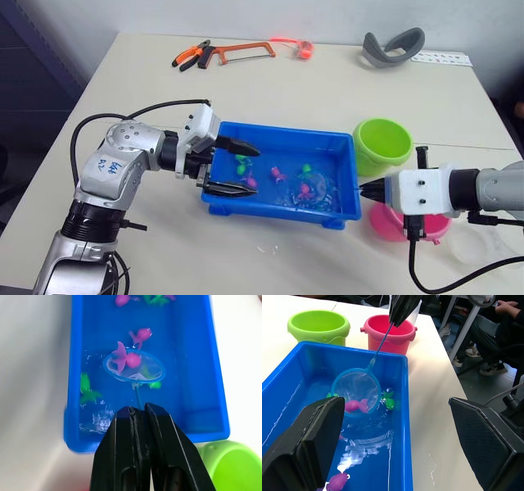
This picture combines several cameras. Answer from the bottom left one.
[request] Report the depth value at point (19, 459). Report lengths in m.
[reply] 0.194 metres or so.
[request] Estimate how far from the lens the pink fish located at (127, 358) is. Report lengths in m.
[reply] 0.225 metres from the camera.
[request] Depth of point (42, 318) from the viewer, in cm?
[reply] 23.1 centimetres, roughly.
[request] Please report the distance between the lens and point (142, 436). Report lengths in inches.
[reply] Maybe 2.6 inches.
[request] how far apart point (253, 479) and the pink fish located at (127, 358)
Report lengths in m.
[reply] About 0.223 metres.
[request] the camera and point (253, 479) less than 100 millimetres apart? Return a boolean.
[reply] False
